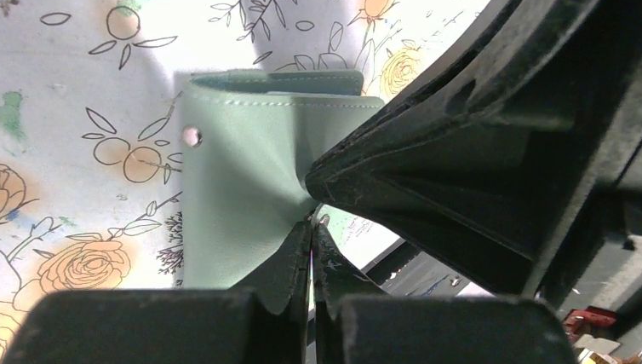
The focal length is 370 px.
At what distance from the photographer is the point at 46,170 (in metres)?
0.100

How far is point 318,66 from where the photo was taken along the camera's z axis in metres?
0.137

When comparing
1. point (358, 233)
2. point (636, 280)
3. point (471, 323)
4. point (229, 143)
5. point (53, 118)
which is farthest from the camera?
point (358, 233)

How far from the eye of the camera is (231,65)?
0.383 feet

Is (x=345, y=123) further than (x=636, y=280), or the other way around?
(x=345, y=123)

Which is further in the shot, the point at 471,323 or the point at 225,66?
the point at 225,66

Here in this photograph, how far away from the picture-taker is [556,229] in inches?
2.96

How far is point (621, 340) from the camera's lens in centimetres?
8.0

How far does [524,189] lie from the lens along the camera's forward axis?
0.297ft

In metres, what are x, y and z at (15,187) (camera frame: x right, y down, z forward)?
(-0.083, 0.002, 0.097)

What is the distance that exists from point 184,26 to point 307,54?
45mm

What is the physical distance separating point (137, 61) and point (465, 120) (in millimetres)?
87

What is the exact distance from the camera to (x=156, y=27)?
0.324ft

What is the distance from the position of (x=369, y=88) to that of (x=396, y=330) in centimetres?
13.8

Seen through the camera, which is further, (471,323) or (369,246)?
(369,246)

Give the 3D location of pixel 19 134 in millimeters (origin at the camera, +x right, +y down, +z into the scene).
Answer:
(-78, -12, 92)

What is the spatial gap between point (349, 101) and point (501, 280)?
0.078 metres

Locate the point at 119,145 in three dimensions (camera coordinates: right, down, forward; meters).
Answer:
(-0.060, -0.011, 0.108)

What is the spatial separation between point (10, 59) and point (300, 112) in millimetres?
77

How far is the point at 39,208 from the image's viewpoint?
0.103 m

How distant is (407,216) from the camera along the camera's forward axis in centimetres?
12.2

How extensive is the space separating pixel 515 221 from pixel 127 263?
4.95 inches

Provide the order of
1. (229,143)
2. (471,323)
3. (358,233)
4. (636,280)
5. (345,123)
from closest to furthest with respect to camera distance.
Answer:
(471,323) → (636,280) → (229,143) → (345,123) → (358,233)
